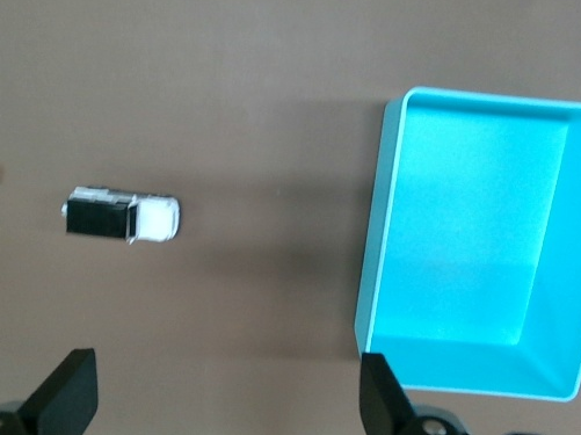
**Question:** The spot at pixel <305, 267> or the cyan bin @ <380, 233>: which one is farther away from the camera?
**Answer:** The spot at pixel <305, 267> is further away.

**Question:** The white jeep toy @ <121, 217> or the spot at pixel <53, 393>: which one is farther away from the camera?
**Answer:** The white jeep toy @ <121, 217> is further away.

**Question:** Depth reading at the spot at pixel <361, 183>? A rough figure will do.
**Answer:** 0.55 meters.

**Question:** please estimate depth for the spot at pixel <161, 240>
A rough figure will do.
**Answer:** Maybe 0.56 meters.

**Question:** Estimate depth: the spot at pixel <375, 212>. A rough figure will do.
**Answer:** That's 0.53 meters.

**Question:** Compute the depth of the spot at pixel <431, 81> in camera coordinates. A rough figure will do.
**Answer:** It's about 0.53 meters away.

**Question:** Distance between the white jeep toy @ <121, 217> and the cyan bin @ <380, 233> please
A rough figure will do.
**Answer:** roughly 0.27 meters

